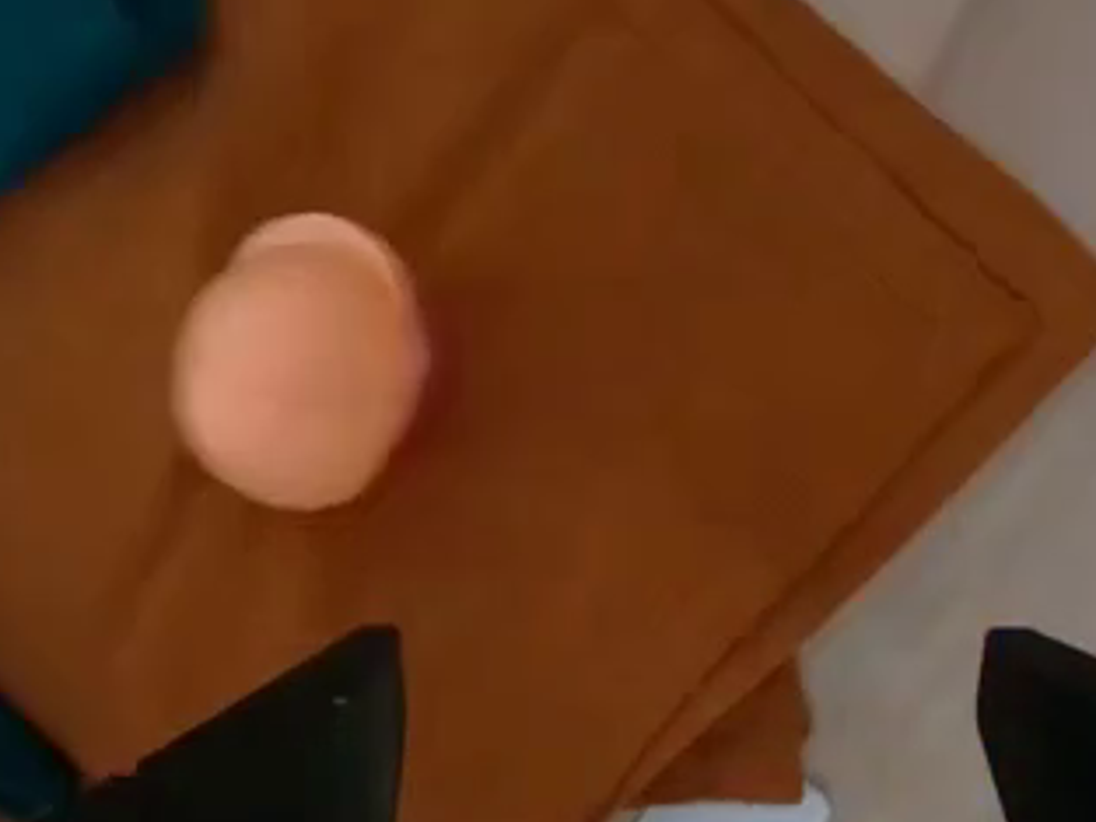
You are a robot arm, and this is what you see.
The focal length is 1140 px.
Suppose someone pokes the pale orange rounded toy fruit at (299, 358) so it slides right in the picture; does it go away from the centre or toward the centre of the frame? Answer in JSON.
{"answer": "toward the centre"}

Splitting the image down the middle, would the right piece hold less or more of the pale orange rounded toy fruit at (299, 358) than the left piece? Answer in JSON.
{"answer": "less"}

